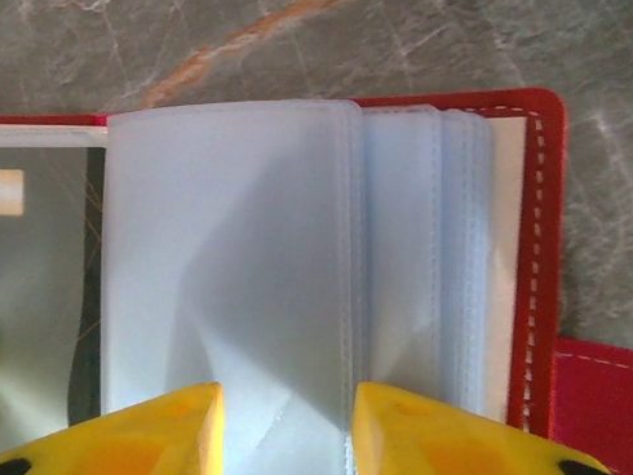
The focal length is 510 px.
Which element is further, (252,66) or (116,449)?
(252,66)

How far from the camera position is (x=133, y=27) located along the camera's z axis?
11.6 centimetres

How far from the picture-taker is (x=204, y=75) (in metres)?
0.110

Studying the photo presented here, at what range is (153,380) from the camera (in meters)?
0.103

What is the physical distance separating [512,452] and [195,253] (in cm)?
6.2

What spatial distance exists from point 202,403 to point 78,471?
0.021 metres

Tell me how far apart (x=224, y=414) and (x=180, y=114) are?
0.058 m

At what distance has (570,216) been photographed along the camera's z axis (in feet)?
0.287

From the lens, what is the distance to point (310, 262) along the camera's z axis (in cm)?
9.1

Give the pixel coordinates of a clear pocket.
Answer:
(234, 248)

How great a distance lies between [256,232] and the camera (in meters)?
0.093

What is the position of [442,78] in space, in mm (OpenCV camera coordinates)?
(23, -30, 94)

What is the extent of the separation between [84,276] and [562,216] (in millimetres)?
99

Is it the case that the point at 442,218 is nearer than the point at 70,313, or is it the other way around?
the point at 442,218

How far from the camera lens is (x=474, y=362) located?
0.089 metres

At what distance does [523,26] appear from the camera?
0.291 ft

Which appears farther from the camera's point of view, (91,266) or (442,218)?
(91,266)

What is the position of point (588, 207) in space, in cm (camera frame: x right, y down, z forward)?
(4.6, -0.5, 8.7)
